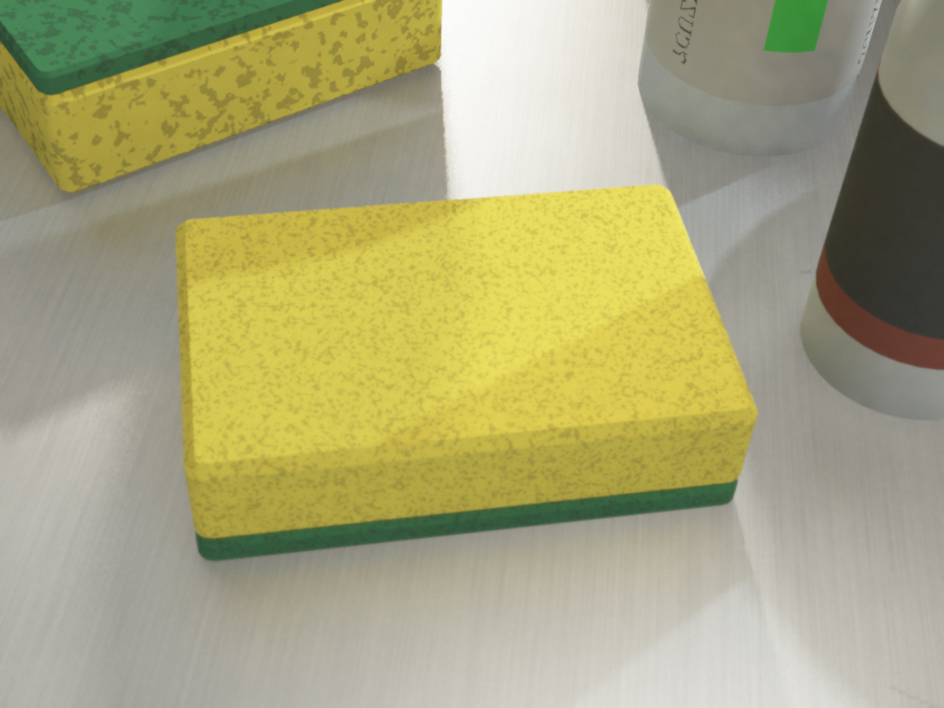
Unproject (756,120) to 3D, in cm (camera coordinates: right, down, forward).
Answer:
(6.6, -5.5, 32.9)

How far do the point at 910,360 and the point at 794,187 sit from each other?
72 millimetres

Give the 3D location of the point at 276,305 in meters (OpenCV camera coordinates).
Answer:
(-0.036, -0.009, 0.258)

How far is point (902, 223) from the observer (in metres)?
0.25

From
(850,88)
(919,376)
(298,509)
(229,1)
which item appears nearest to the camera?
(298,509)

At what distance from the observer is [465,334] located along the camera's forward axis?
0.26 m

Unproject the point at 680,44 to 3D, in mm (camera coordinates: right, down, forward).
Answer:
(48, -71, 325)

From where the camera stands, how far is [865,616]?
249 mm

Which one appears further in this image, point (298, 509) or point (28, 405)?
point (28, 405)

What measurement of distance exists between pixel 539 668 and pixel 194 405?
74 mm

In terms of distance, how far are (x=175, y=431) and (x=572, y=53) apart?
0.504 feet

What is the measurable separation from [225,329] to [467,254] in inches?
1.92

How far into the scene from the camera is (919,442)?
27.8 centimetres

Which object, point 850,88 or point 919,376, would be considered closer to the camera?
point 919,376

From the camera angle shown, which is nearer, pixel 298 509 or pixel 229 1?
pixel 298 509

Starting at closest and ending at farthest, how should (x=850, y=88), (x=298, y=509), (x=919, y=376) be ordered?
(x=298, y=509) < (x=919, y=376) < (x=850, y=88)

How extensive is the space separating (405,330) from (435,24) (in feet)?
0.39

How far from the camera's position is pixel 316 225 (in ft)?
0.90

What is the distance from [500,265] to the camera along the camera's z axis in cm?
26.8

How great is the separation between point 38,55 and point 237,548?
0.12 m

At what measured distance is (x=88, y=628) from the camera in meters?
0.24

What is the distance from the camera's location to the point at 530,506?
0.837ft

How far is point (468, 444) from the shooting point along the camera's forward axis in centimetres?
23.9
